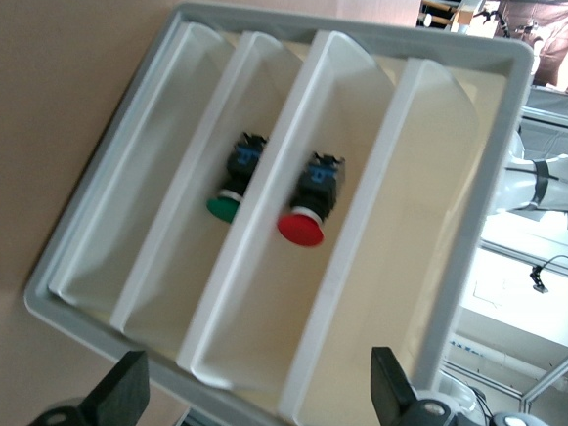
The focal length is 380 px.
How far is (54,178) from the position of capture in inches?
11.29

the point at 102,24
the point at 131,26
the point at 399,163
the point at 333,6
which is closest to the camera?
the point at 399,163

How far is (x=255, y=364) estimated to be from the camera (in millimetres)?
263

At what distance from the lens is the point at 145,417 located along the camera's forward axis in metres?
0.51

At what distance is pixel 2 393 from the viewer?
305mm

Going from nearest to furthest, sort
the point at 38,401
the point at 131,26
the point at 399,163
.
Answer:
the point at 399,163 → the point at 131,26 → the point at 38,401

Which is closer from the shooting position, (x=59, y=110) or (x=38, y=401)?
(x=59, y=110)

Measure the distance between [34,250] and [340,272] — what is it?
23.6 centimetres

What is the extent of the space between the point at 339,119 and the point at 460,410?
0.877 ft

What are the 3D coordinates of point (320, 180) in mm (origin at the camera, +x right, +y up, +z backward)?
(30, 27, -312)

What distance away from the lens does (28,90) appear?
25.0cm

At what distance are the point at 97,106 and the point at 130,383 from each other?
0.24 m

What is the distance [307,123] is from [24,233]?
22.7 centimetres

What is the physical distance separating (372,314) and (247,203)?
0.11m

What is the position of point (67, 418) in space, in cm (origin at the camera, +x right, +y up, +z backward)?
(-5.9, -5.6, -10.3)

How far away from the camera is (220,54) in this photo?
1.122ft

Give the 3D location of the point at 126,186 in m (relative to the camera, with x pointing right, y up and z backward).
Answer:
(-0.132, 0.023, -0.319)

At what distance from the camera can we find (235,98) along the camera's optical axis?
12.00 inches

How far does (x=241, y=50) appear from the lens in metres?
0.30

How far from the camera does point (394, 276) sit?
24.4 centimetres

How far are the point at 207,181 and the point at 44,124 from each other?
0.398ft

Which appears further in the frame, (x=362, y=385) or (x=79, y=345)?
(x=79, y=345)
